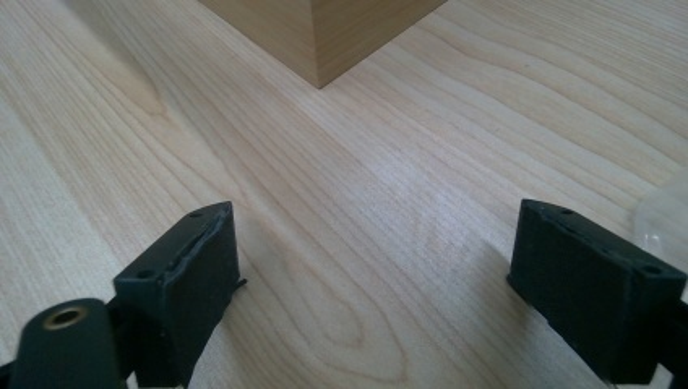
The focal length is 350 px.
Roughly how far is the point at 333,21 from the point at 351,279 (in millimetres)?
84

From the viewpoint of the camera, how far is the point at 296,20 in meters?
0.116

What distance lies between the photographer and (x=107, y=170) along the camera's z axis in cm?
11.8

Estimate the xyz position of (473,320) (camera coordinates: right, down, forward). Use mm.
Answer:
(35, 34, 94)

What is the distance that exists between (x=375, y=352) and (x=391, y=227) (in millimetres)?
35

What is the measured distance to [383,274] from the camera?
100 mm

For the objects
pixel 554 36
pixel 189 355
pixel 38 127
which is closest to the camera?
pixel 189 355

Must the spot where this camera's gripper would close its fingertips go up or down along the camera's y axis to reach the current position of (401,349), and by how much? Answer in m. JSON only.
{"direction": "down", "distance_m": 0.033}

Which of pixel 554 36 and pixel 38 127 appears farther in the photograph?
pixel 554 36

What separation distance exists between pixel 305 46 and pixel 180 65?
57 mm

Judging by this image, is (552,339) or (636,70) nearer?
(552,339)

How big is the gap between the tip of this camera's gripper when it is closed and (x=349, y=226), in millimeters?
9

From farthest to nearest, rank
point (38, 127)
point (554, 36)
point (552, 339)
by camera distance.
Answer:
point (554, 36) > point (38, 127) > point (552, 339)

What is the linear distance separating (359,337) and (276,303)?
0.024 metres

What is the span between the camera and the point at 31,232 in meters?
0.107

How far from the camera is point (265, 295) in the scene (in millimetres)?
97

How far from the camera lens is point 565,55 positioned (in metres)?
0.144

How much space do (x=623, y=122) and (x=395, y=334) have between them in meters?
0.114

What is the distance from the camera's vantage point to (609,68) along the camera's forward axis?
140 mm

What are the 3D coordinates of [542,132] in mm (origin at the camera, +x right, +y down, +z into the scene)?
(71, -22, 125)

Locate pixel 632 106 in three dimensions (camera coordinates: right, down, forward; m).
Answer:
(0.108, -0.033, 0.131)

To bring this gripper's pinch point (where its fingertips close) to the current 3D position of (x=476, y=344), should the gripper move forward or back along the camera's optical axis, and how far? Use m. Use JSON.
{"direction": "back", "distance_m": 0.022}

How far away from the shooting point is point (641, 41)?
0.148 meters

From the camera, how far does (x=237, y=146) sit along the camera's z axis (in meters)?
0.122

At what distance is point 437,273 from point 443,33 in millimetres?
107

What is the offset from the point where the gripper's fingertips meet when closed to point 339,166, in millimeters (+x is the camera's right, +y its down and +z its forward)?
(-10, -16, 6)

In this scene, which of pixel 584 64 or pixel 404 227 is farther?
pixel 584 64
